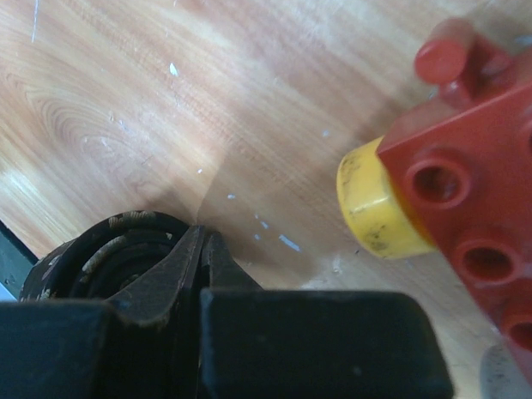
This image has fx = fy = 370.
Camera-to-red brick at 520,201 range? 5.5 centimeters.
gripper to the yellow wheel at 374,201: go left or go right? Right.
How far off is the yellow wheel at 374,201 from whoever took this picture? 7.3 centimeters.
